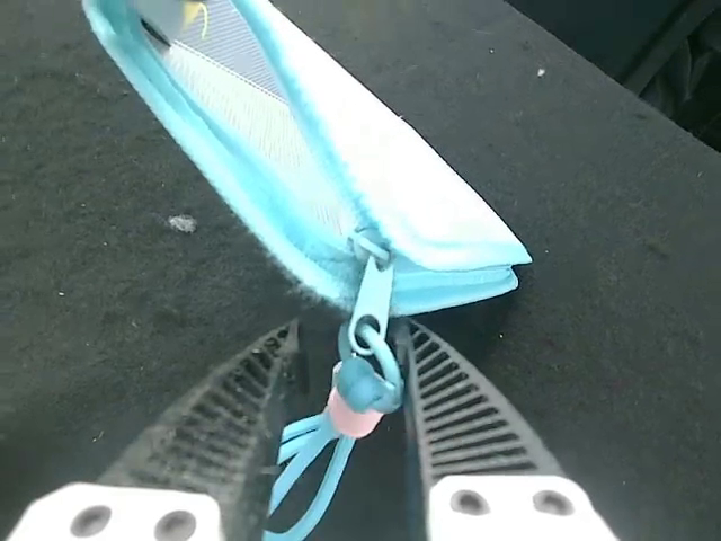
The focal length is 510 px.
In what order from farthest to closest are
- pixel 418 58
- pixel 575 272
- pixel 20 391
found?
pixel 418 58, pixel 575 272, pixel 20 391

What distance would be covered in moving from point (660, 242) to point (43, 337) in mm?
341

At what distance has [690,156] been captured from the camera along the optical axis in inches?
14.06

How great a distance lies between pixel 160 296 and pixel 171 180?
75 mm

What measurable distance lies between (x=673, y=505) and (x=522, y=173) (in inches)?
7.81

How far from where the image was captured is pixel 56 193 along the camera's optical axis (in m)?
0.278

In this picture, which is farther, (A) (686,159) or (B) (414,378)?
(A) (686,159)

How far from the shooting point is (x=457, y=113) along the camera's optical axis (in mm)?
354

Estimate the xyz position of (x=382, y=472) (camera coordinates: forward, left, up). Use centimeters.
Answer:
(22.1, -1.2, -8.9)

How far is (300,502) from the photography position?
208 mm

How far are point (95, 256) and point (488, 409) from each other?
22.9 cm

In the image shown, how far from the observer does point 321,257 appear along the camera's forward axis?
136 millimetres

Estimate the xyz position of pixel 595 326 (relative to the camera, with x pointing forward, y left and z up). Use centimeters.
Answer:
(27.7, -13.0, -3.3)

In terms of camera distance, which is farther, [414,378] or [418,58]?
[418,58]

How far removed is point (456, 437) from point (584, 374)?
0.650 feet

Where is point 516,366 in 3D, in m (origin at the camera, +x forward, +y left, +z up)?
(0.259, -0.082, -0.051)

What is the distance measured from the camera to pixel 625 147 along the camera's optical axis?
355 millimetres

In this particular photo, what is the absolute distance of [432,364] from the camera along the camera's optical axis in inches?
4.37

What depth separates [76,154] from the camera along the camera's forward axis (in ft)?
0.963

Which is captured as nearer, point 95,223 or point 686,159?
point 95,223

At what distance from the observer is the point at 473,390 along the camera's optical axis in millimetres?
101

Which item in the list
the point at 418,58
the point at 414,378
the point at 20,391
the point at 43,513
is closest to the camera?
the point at 43,513
